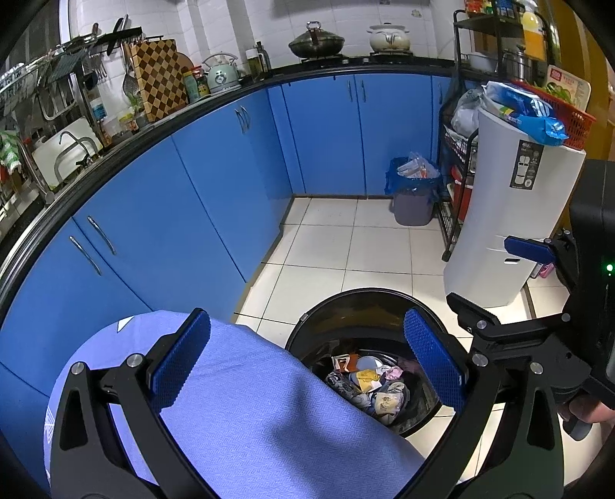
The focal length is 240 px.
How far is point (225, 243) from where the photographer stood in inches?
34.41

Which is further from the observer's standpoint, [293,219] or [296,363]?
[293,219]

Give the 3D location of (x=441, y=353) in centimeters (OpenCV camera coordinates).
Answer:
(5.0, 4.0, 7.1)

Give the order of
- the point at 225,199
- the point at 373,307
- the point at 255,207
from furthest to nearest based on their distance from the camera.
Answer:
the point at 255,207 > the point at 225,199 > the point at 373,307

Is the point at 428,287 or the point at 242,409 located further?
the point at 428,287

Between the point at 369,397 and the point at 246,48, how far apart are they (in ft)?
6.091

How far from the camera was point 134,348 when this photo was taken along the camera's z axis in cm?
24.2

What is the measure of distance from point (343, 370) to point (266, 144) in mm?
1055

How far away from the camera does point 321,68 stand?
0.974 metres

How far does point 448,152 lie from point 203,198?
101.9 centimetres

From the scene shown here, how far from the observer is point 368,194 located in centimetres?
137.8

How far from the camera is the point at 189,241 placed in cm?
68.9

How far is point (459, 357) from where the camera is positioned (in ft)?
0.213

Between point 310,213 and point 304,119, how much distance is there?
554 millimetres

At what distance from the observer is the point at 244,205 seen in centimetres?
97.2

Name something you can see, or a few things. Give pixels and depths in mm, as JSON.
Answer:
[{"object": "black bin", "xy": [308, 334], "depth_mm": 337}, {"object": "lilac-draped table", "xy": [250, 403], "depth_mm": 184}]

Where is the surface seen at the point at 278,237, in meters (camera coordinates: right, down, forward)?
(-0.157, -0.049, 1.299)

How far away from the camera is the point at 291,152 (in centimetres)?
130.5
